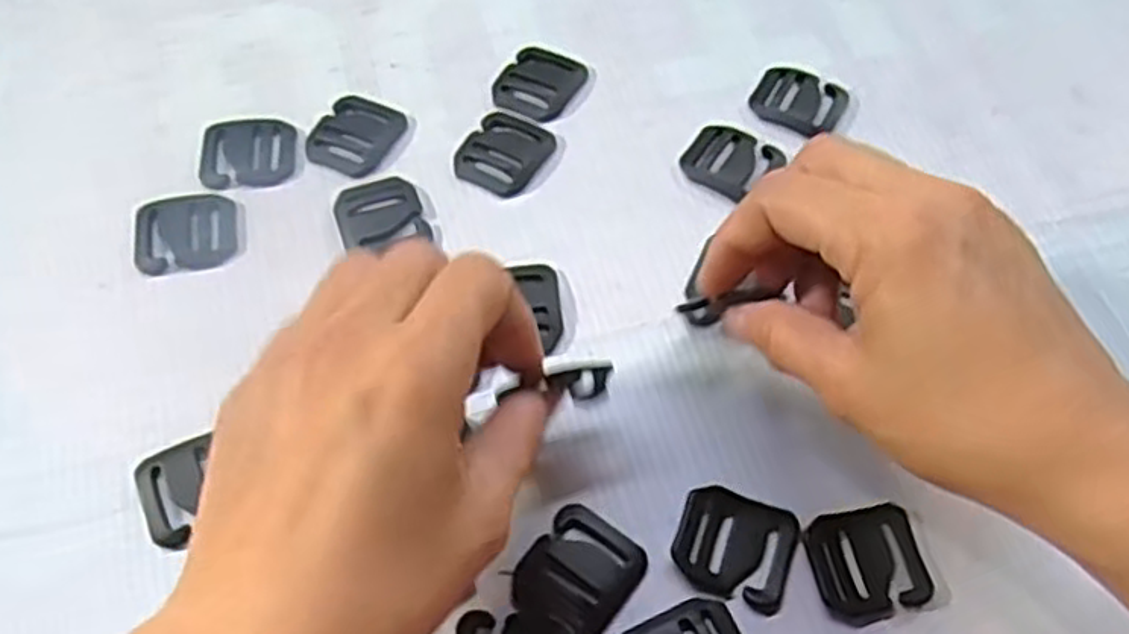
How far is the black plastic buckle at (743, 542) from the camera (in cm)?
28.2
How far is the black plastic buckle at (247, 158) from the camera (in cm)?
36.0
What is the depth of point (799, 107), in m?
0.372
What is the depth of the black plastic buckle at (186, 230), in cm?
34.2
